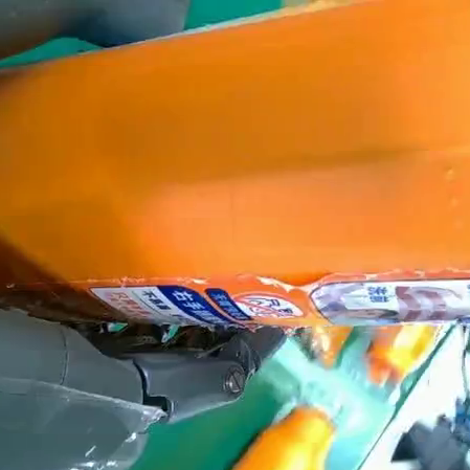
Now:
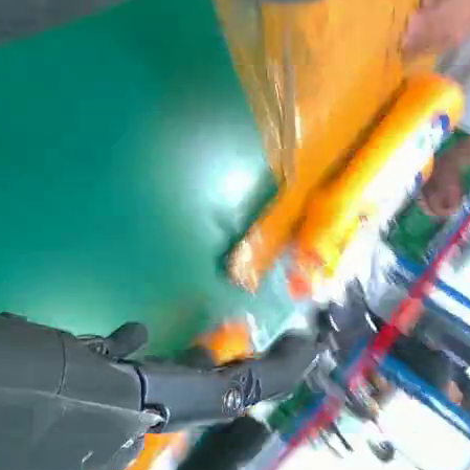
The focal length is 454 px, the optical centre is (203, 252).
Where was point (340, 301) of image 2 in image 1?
[425, 427]
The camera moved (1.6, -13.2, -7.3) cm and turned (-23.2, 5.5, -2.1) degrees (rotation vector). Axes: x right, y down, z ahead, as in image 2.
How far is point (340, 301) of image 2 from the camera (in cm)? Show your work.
Same point in image 1: (425, 427)
Lens distortion: small
With the camera's turn undone = (425, 427) rotated by (23.2, -5.5, 2.1) degrees = (358, 239)
Disparity in y = 239 − 301 = -62 px
Pixels from centre = 239 − 252 = -13 px
Depth = (focal length × move down − pixels from centre × move ahead) ÷ disparity = (454 × (-13.2) − (-13) × (-7.3)) ÷ (-62) = (-5992.8 − 94.9) ÷ (-62) = -6087.7 ÷ (-62) = 98.2 cm
